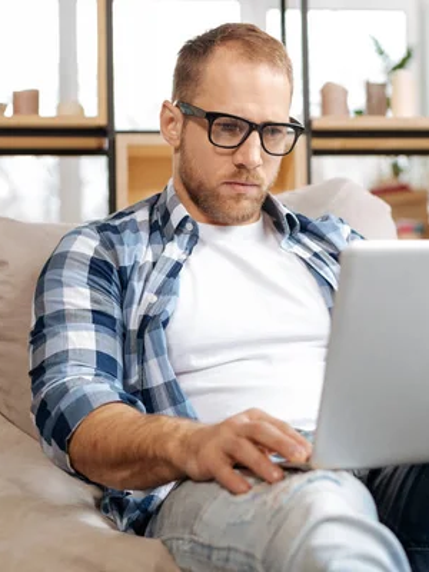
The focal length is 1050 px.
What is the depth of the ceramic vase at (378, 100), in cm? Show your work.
Edges: (376, 82), (377, 115)
Physical size: about 9.0 cm
Size in the image = sqrt((377 - 376)^2 + (115 - 82)^2) = 33 px
Distance = focal length * physical size / size in the image = 1050 * 9.0 / 33 = 286.4 cm
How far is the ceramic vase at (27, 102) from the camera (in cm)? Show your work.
Edges: (12, 102), (39, 102)
Physical size: about 6.9 cm
Size in the image = 39 - 12 = 27 px
Distance = focal length * physical size / size in the image = 1050 * 6.9 / 27 = 268.3 cm
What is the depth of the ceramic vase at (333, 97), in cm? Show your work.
Edges: (333, 82), (333, 116)
Physical size: about 9.2 cm
Size in the image = 116 - 82 = 34 px
Distance = focal length * physical size / size in the image = 1050 * 9.2 / 34 = 284.1 cm
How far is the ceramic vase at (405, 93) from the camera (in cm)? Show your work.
Edges: (402, 69), (404, 117)
Physical size: about 13.0 cm
Size in the image = sqrt((404 - 402)^2 + (117 - 69)^2) = 48 px
Distance = focal length * physical size / size in the image = 1050 * 13.0 / 48 = 284.4 cm
